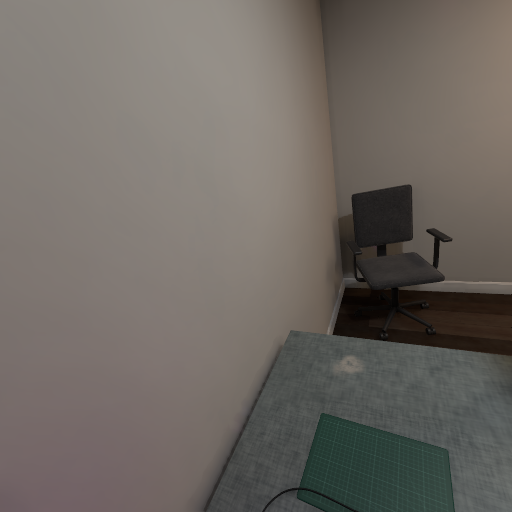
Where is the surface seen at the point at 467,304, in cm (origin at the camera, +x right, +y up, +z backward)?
(165.3, -37.9, -215.4)

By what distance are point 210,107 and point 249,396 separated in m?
0.900

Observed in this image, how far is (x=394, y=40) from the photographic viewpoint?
1825 millimetres

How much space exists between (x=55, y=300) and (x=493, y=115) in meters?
2.494

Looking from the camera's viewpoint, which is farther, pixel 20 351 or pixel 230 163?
pixel 230 163

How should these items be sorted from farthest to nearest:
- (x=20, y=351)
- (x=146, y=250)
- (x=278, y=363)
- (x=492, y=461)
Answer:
(x=278, y=363) > (x=492, y=461) > (x=146, y=250) > (x=20, y=351)

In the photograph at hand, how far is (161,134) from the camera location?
0.583 meters

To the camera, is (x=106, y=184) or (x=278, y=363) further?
(x=278, y=363)

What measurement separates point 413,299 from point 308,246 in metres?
1.343

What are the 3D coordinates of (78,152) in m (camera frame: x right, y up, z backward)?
(-0.276, 0.161, -0.428)

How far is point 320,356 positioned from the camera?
989 mm

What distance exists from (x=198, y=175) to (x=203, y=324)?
0.379 meters

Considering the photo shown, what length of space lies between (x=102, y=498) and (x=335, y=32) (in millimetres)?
2590

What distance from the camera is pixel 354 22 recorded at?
186.8cm

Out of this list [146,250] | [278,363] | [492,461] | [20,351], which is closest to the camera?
[20,351]

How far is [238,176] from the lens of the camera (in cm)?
87.4

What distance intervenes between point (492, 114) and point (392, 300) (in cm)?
138.4

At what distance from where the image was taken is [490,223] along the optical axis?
2.035 metres

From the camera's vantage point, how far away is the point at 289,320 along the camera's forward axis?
1.295m

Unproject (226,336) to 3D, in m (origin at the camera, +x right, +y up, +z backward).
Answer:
(-0.086, -0.235, -0.804)

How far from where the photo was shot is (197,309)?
0.686m

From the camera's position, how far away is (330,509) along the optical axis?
585 millimetres

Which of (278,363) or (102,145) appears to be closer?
(102,145)
